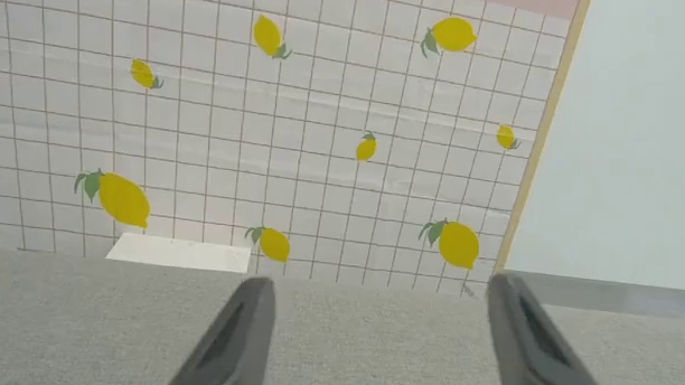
farther from viewpoint the surface at (94, 57) vs the surface at (121, 264): The surface at (94, 57)
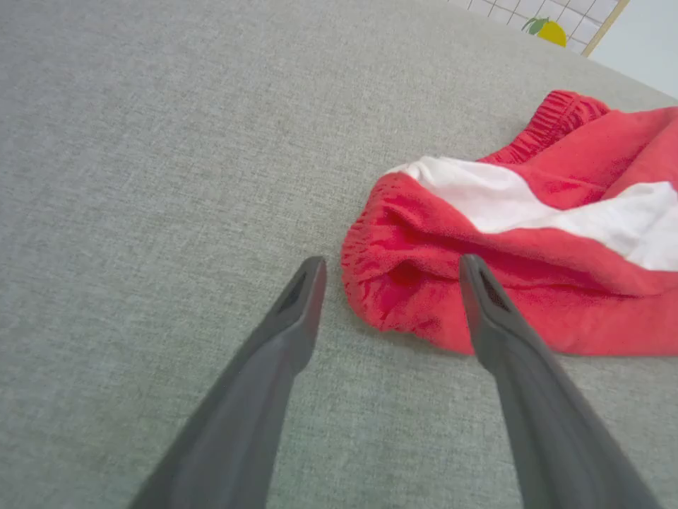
farther from viewpoint the surface at (400, 486) vs the surface at (433, 115): The surface at (433, 115)
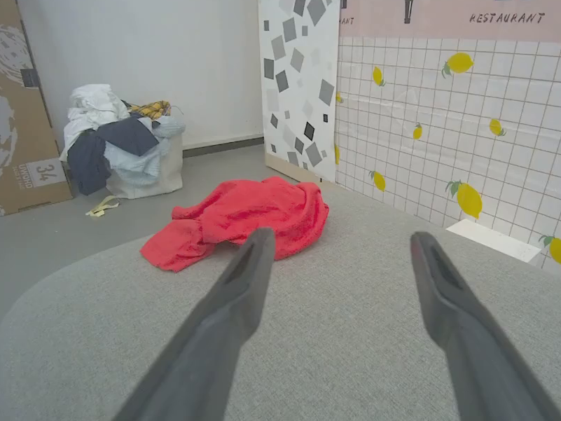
farther from viewpoint the surface at (537, 308) vs the surface at (113, 232): The surface at (113, 232)
